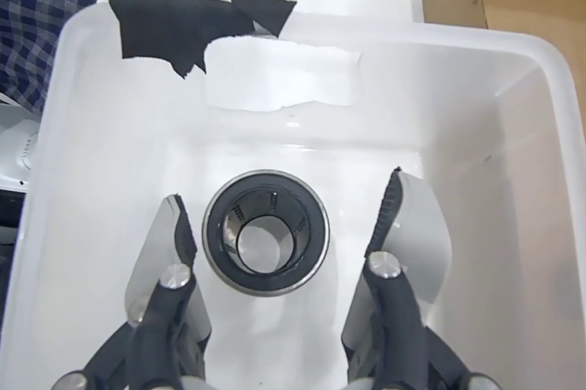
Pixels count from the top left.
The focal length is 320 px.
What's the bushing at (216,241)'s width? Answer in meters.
0.049 meters
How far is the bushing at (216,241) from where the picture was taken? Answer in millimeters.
123 millimeters
